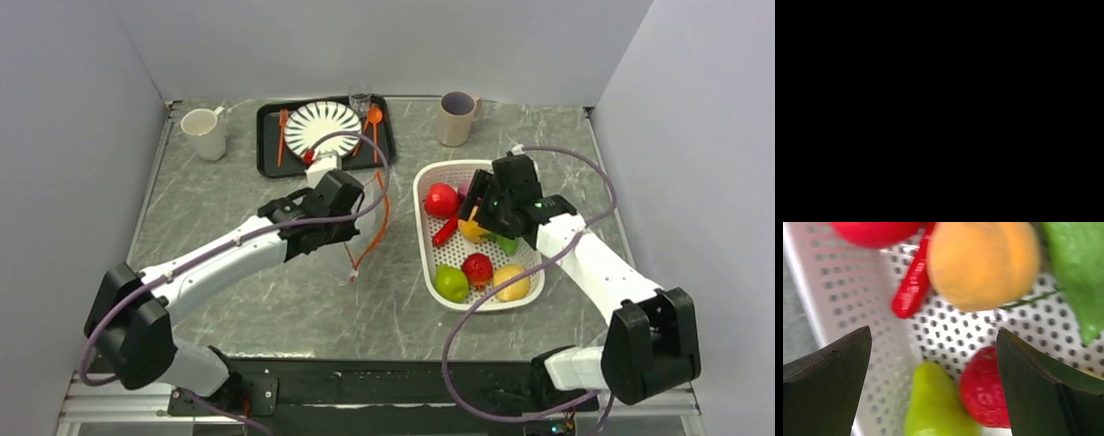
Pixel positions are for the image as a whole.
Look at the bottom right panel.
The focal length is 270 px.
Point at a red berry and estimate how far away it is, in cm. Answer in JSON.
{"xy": [984, 388], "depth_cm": 19.8}
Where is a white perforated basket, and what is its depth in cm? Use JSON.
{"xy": [820, 296], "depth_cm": 21.3}
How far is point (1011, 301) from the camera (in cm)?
18.5
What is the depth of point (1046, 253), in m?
0.215
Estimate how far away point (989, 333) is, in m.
0.250
